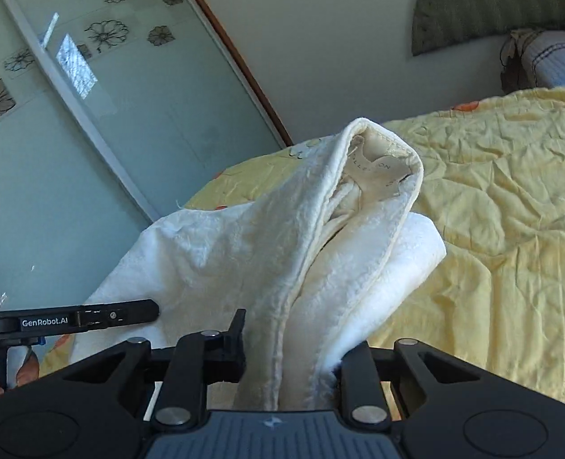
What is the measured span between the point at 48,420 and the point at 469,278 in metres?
0.259

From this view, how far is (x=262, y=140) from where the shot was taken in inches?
59.64

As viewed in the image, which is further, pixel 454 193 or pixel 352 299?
pixel 454 193

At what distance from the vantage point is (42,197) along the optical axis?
82.0 cm

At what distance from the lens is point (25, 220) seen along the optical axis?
2.538 feet

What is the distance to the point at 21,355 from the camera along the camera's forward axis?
0.617ft

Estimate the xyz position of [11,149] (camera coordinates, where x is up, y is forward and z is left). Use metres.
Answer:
(0.252, 0.744, 0.813)

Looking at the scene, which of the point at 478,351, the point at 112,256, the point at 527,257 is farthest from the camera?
the point at 112,256

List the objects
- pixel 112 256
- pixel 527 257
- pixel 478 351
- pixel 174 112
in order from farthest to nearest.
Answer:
pixel 174 112
pixel 112 256
pixel 527 257
pixel 478 351

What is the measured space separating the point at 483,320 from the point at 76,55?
1260 millimetres

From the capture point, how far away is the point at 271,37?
51.02 inches

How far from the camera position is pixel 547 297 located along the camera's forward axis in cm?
16.9

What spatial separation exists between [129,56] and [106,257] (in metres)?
0.740

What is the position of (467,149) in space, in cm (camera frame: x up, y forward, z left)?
(9.9, 35.9, -22.7)

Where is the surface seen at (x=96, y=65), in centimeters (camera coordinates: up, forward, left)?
(57.5, 93.0, 63.7)

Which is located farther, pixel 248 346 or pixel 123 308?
pixel 123 308

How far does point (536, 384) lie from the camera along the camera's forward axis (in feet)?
0.440

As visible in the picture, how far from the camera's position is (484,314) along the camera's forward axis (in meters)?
0.193

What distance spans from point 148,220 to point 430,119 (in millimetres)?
912

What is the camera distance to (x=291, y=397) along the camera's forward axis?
83 mm

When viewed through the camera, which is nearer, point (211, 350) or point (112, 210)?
point (211, 350)

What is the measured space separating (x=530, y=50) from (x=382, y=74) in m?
0.645

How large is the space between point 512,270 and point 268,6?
1411mm
